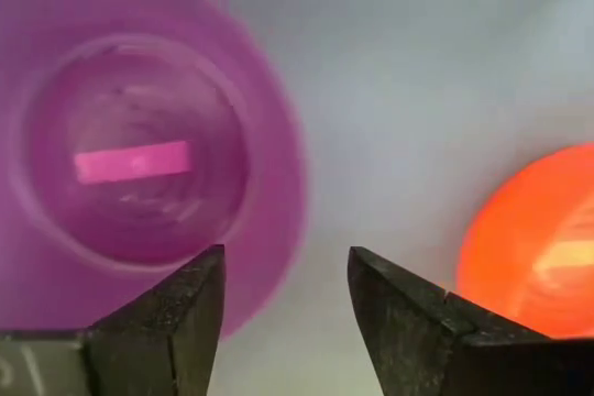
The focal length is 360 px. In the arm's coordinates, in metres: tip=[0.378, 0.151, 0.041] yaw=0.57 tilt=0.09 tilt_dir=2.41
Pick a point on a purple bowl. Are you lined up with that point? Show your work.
Purple bowl: at (267, 165)
Spot straight below the gripper: (279, 217)
Error right in the image ≈ -0.005 m
Error up in the image ≈ 0.021 m
Image right, in the arm's axes = (cos(yaw), sin(yaw)) = (cos(0.57), sin(0.57)) = (0.842, 0.540)
Image up, in the arm's axes = (-sin(yaw), cos(yaw)) = (-0.540, 0.842)
Move = error right × image right + error up × image up = -0.005 × (0.842, 0.540) + 0.021 × (-0.540, 0.842) = (-0.016, 0.015) m
New position = tip + move = (0.378, 0.151) + (-0.016, 0.015) = (0.362, 0.166) m
Length of the move = √((-0.016)² + 0.015²) = 0.022 m
Lined up (within 0.02 m)? 0.022 ≥ 0.02, so no
